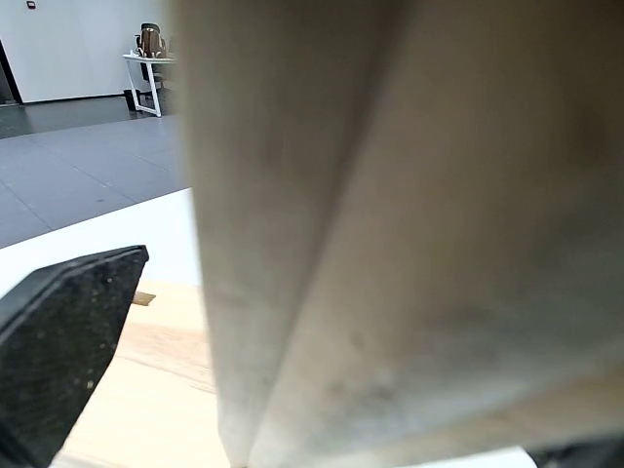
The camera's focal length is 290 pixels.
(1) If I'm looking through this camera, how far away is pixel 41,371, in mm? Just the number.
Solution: 62
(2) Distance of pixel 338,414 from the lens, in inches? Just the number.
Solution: 3.1
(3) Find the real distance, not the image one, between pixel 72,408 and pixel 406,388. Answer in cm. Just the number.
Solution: 7.7
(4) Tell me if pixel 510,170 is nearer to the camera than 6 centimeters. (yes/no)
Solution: yes
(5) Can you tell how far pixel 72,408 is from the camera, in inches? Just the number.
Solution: 2.7
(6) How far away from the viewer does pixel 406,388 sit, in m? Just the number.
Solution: 0.061
